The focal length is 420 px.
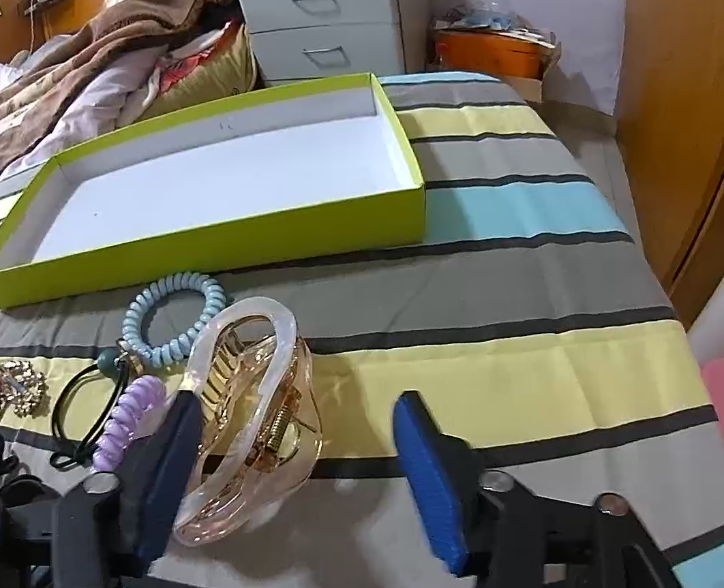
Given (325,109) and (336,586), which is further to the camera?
(325,109)

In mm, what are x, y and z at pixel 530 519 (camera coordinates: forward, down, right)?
(68, 43, 34)

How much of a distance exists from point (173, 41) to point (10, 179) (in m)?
0.705

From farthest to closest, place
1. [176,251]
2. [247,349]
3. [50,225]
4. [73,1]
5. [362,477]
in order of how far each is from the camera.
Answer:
[73,1] → [50,225] → [176,251] → [247,349] → [362,477]

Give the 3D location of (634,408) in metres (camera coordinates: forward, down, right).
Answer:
(0.138, 0.044, 0.111)

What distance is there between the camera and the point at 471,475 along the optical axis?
0.269ft

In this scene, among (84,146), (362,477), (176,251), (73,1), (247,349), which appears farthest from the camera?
(73,1)

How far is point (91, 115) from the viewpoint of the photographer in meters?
0.590

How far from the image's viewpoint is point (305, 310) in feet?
0.608

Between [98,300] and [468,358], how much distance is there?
7.65 inches

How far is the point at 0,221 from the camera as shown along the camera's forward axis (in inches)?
11.29

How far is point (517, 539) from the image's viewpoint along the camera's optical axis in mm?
63

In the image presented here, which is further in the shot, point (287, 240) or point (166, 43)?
point (166, 43)

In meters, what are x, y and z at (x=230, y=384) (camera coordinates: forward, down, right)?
(0.154, 0.035, -0.050)

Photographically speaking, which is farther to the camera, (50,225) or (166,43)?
(166,43)

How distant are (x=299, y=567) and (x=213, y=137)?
0.294 metres

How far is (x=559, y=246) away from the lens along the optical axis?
0.644 feet

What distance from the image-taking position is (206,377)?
13.3 cm

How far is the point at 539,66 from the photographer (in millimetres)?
952

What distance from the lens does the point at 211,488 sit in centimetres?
10.5

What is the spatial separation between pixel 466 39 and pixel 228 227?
3.556 ft

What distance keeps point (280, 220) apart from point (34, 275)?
149 millimetres

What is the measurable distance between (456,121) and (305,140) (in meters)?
0.112
